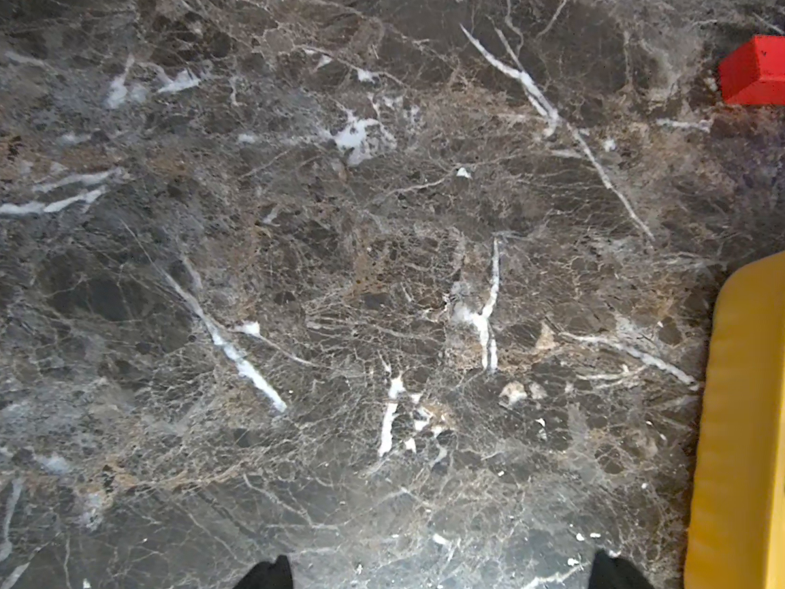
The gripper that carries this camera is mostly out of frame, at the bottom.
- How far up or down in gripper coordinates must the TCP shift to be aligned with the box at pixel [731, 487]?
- Down: 9.6 cm.
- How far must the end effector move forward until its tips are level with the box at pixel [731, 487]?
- About 11.6 cm.
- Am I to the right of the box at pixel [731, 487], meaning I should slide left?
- No.
